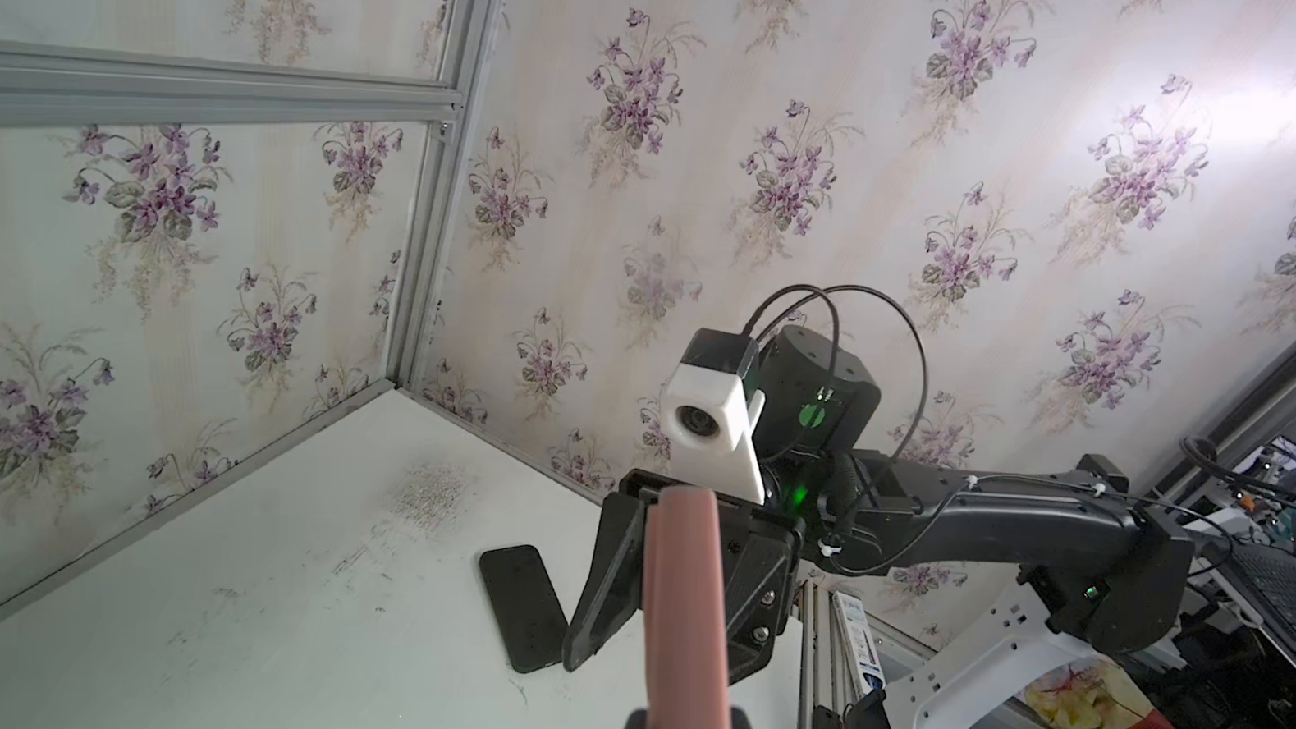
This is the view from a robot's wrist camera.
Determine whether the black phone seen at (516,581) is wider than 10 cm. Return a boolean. false
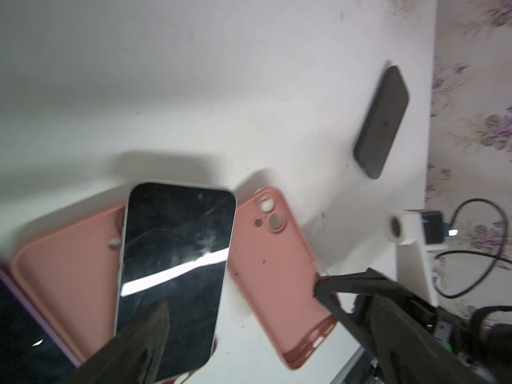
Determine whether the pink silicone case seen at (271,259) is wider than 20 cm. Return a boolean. false
